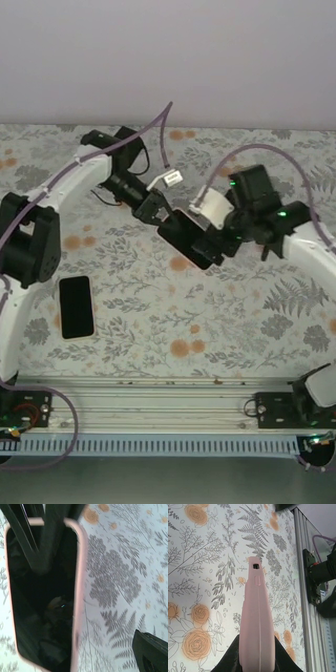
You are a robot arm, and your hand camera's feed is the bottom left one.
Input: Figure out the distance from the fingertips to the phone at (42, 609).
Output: About 4.7 centimeters straight-line.
